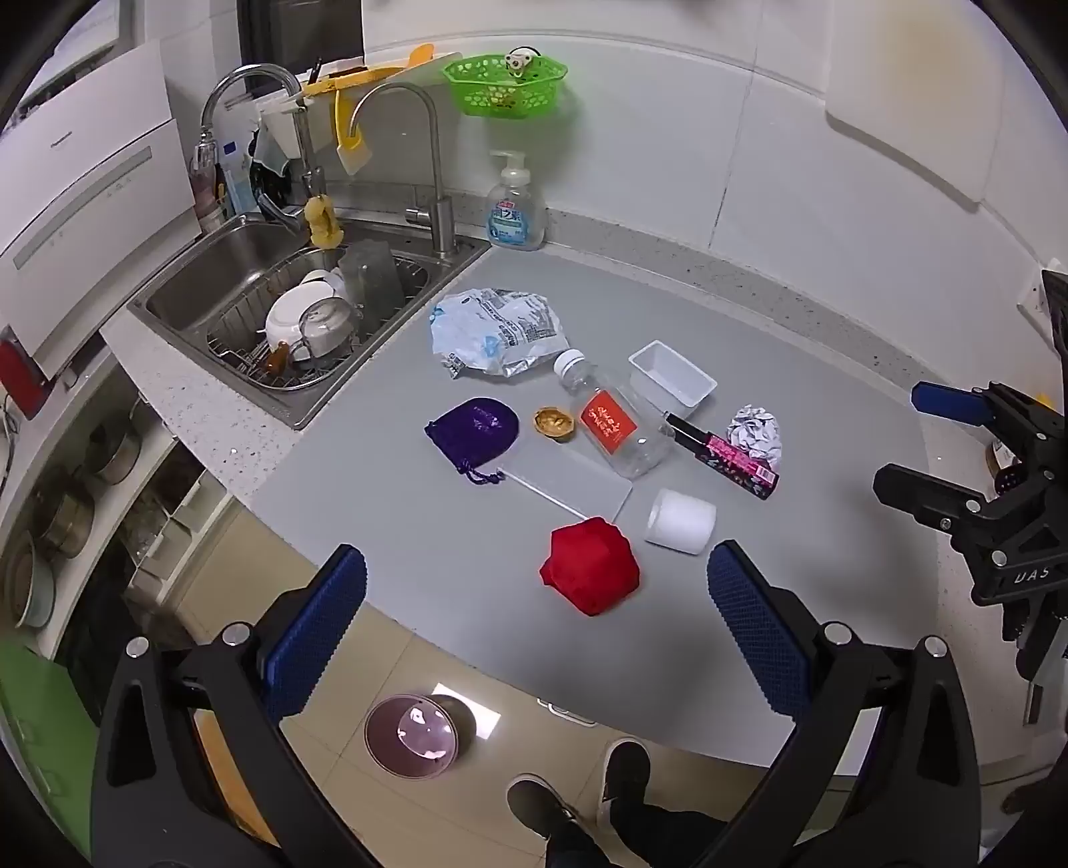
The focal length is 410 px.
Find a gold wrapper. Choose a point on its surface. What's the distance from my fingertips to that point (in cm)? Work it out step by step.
Where the fingertips would meet: at (532, 539), depth ~ 13.1 cm
Gold wrapper: at (553, 422), depth ~ 37.6 cm
Ahead = object depth - fingertip depth = 37.6 - 13.1 = 24.5 cm
Right of the fingertips ~ 1.8 cm
Down from the fingertips ~ -4.4 cm
Distance = sqrt(ahead**2 + right**2 + down**2) = sqrt(24.5**2 + 1.8**2 + (-4.4)**2) = 25.0 cm
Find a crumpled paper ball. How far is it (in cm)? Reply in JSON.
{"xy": [756, 435], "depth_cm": 33.8}
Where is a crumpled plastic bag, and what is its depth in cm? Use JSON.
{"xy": [494, 329], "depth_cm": 38.6}
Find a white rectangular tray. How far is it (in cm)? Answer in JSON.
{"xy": [671, 374], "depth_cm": 41.5}
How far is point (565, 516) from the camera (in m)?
0.328
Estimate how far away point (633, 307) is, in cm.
49.9
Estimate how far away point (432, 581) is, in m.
0.291
